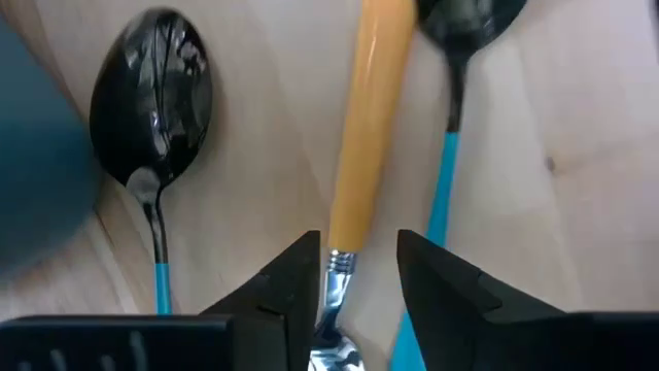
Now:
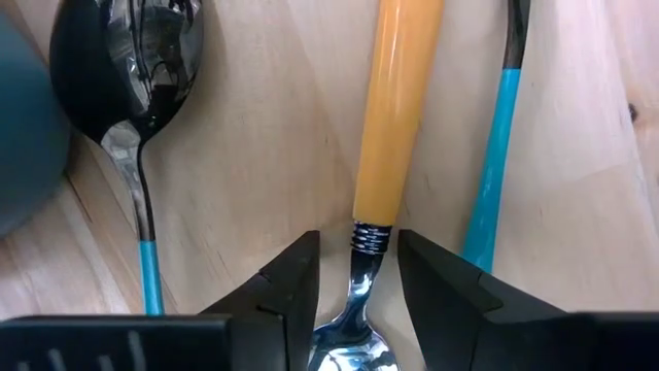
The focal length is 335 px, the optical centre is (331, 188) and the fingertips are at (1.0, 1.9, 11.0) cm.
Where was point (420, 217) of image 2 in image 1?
[382, 248]
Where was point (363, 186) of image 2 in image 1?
[337, 214]
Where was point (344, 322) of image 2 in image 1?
[322, 328]
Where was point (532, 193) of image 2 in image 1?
[471, 229]
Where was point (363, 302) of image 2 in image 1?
[337, 313]
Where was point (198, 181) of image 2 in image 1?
[205, 218]
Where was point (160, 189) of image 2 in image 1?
[173, 224]
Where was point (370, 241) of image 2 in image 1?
[342, 265]
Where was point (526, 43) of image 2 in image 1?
[464, 112]
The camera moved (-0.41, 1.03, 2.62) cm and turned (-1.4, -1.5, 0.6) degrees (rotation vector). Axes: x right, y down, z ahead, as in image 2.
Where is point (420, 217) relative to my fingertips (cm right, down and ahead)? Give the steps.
Same point in image 1: (382, 248)
Lens distortion: small
Without the rotation = (382, 248) rotated by (1.4, 1.5, -0.6) degrees = (391, 239)
Parallax in x = 391 - 420 = -29 px
Pixels from centre = 391 - 331 = 60 px
Depth = (focal length * move right - pixels from centre * move ahead) / parallax = (335 * (-0.41) - 60 * 2.62) / (-29) = (-137.35 - 157.2) / (-29) = -294.55 / (-29) = 10.2 cm
Right of the camera = (x - centre x) * depth / focal length = (420 - 331) * 10.2 / 335 = 2.7 cm
Down from the camera = (y - centre y) * depth / focal length = (217 - 188) * 10.2 / 335 = 0.9 cm
Offset = (right, down, depth) - fingertips = (2.7, 0.9, 10.2) - (1.0, 1.9, 11.0) = (1.7, -1.0, -0.8) cm
If I closed now, would that point be between the fingertips? maybe
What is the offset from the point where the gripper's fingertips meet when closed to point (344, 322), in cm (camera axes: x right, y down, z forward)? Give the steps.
Same point in image 1: (322, 328)
Lens distortion: small
Without the rotation = (322, 328) rotated by (1.4, 1.5, -0.6) degrees = (332, 318)
Parallax in x = 332 - 344 = -12 px
Pixels from centre = 332 - 331 = 1 px
Depth = (focal length * move right - pixels from centre * move ahead) / parallax = (335 * (-0.41) - 1 * 2.62) / (-12) = (-137.35 - 2.62) / (-12) = -139.97 / (-12) = 11.7 cm
Right of the camera = (x - centre x) * depth / focal length = (344 - 331) * 11.7 / 335 = 0.5 cm
Down from the camera = (y - centre y) * depth / focal length = (322 - 188) * 11.7 / 335 = 4.7 cm
Offset = (right, down, depth) - fingertips = (0.5, 4.7, 11.7) - (1.0, 1.9, 11.0) = (-0.5, 2.8, 0.7) cm
If I closed now, would that point be between the fingertips? no
